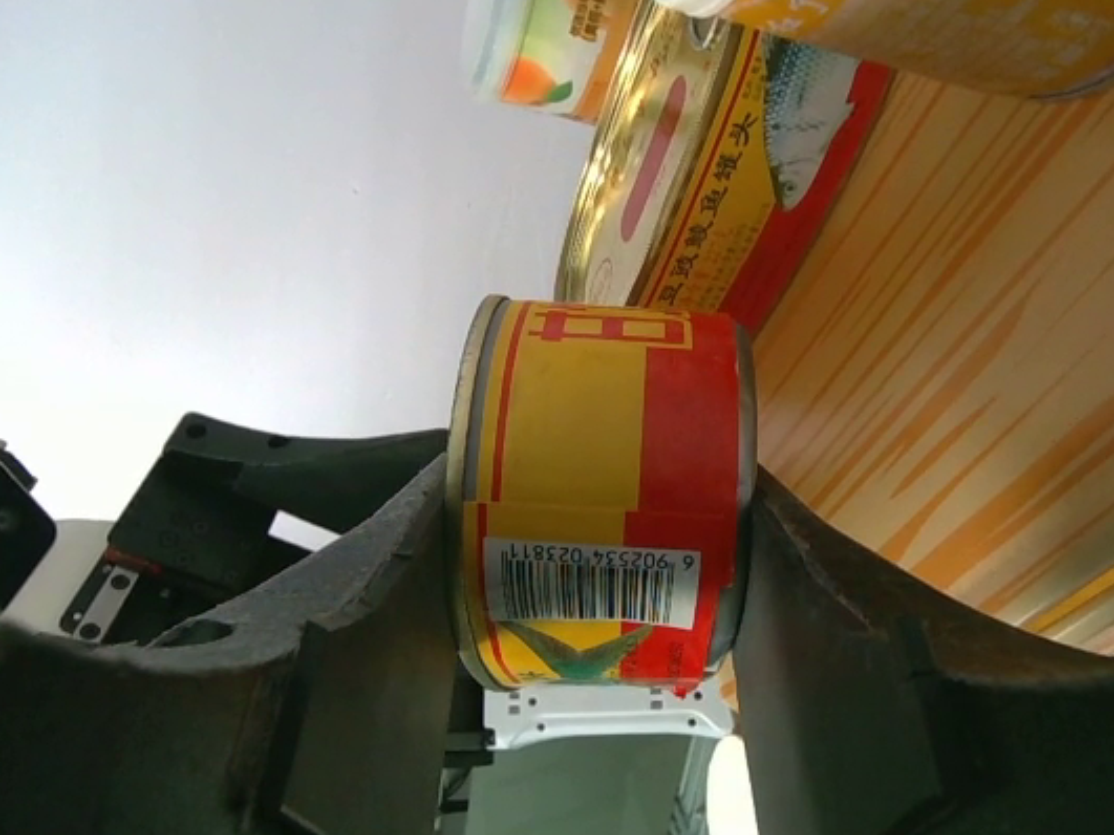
Operator: How long is the tin at (605, 422), measured along its longest visible side?
Robot: Estimated 59 millimetres.
Operator: How wide must the gripper open to fit around the tin at (605, 422)?
Robot: About 42 millimetres, judging by the image.
Operator: Tell me the distance from the viewpoint to the tin at (605, 422).
Robot: It's roughly 117 millimetres from the lens.
